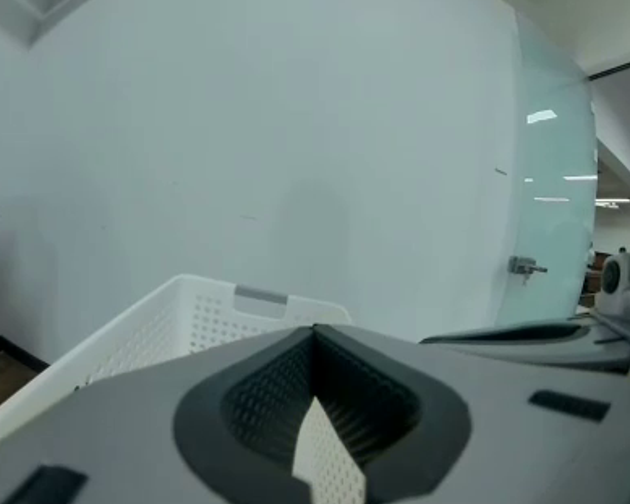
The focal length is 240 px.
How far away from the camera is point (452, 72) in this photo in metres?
0.796

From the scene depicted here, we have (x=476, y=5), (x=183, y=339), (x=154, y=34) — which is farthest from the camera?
(x=476, y=5)

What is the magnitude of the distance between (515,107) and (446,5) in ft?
2.029

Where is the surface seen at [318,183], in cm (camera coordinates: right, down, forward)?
(1.1, -23.0, 80.6)

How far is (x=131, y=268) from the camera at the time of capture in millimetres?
756

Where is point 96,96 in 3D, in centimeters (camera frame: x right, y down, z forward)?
(-80.6, -52.7, 58.9)

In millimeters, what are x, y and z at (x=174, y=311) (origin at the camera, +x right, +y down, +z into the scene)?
(-197, 90, 321)

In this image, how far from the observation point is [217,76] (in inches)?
26.12

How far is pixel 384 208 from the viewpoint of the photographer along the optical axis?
34.10 inches

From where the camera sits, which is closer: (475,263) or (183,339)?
(183,339)

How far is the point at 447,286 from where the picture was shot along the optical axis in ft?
3.252

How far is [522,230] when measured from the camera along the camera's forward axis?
979 millimetres

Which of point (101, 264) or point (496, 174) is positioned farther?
point (496, 174)

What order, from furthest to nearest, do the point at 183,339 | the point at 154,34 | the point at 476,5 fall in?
the point at 476,5, the point at 154,34, the point at 183,339

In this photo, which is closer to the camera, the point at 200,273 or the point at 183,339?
the point at 183,339

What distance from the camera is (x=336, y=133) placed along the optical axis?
77.8cm

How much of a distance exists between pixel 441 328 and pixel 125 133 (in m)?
1.474

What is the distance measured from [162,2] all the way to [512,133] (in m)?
1.663

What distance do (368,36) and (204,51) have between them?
2.059 ft

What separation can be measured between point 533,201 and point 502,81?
0.623 metres

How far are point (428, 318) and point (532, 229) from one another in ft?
2.306

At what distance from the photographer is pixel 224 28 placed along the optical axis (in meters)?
0.619

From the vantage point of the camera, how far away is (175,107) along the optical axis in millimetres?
663
